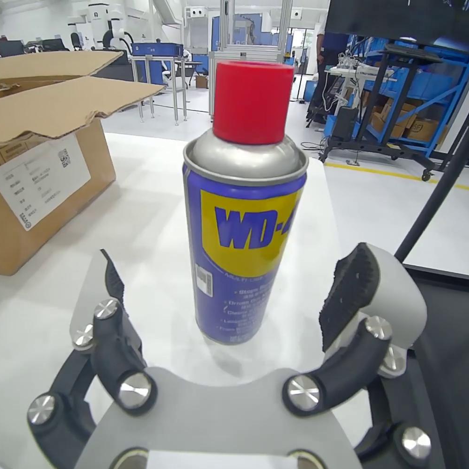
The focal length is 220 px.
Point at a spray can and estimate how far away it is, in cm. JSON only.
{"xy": [244, 172], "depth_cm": 9.4}
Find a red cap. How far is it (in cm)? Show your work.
Pixel: (252, 95)
Edge pixels: (214, 100), (287, 105)
Apparent span = √((287 - 214)² + (105 - 100)²) = 73 px
True span ≈ 3.0 cm
Distance = focal length × true span / apparent span = 220 × 3.0 / 73 = 9.0 cm
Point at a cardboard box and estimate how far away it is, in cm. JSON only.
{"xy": [24, 156], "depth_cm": 22.5}
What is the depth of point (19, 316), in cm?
20.2
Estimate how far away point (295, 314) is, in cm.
21.3
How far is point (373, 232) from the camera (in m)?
1.43
